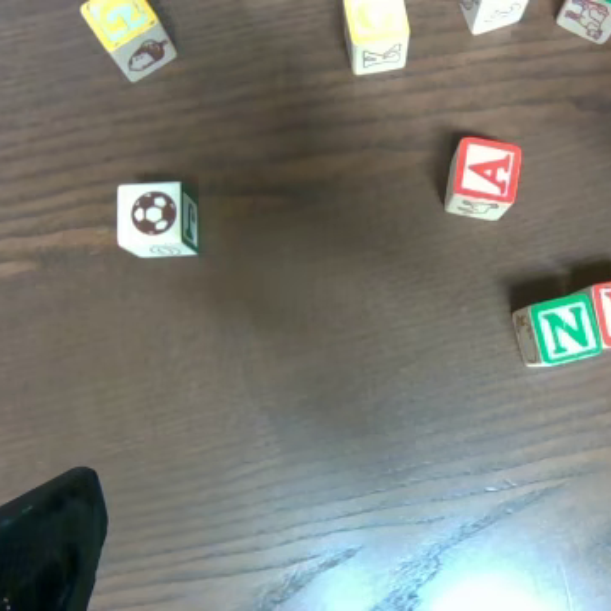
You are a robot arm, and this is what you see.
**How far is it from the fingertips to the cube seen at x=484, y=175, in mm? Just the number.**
202

